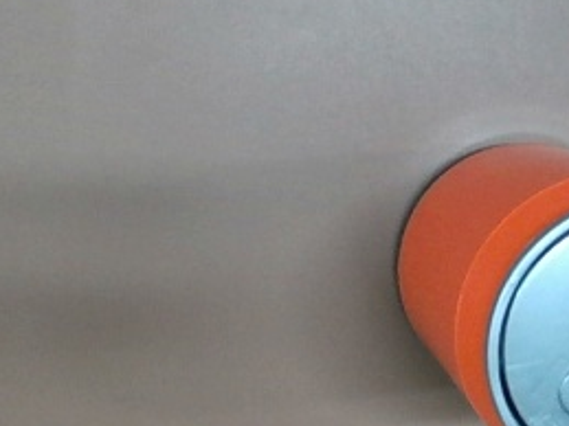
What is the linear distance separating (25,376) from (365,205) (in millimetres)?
293

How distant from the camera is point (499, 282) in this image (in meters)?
0.461

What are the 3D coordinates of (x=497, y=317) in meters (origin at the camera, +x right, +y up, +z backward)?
(0.111, -0.055, -0.457)

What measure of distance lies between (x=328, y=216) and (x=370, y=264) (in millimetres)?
49

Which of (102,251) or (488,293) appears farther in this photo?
(102,251)

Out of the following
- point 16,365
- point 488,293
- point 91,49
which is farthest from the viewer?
point 16,365

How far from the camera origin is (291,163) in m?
0.631

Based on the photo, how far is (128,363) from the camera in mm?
653

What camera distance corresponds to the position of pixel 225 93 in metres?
0.619

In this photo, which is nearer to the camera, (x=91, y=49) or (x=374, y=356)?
(x=91, y=49)

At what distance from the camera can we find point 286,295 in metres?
0.649

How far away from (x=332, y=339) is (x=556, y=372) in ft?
0.734

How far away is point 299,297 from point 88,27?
25.4 centimetres

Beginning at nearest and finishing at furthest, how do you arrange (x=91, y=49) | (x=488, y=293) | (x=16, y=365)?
(x=488, y=293) < (x=91, y=49) < (x=16, y=365)

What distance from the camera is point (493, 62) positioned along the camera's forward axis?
0.625m

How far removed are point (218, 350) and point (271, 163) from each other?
14.9 cm

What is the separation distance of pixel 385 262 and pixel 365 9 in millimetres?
188

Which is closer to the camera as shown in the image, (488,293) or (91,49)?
(488,293)

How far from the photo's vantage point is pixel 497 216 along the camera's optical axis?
497 mm

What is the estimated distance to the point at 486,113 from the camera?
0.632 metres

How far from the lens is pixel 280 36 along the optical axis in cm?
61.4

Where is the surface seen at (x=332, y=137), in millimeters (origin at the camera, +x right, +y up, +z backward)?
(35, 56, -630)

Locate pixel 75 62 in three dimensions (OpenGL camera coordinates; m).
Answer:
(-0.153, 0.110, -0.610)
